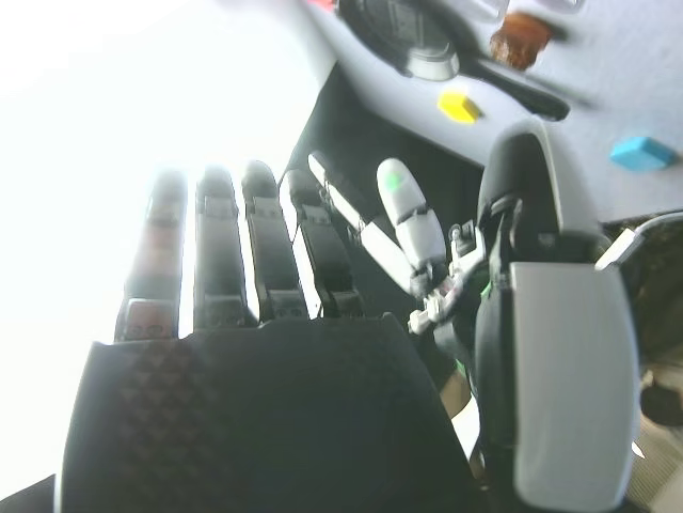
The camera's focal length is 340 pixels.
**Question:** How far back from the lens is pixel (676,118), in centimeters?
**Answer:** Roughly 28.2 centimeters from the viewpoint.

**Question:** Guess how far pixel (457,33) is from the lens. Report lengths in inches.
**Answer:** 13.3 inches.

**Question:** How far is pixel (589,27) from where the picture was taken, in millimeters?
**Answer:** About 248 millimeters from the camera.

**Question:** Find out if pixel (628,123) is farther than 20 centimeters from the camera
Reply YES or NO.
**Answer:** YES

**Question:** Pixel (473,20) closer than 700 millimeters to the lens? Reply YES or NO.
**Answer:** YES

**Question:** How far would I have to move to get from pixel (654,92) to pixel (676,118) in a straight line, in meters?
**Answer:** About 0.037 meters, straight-line.

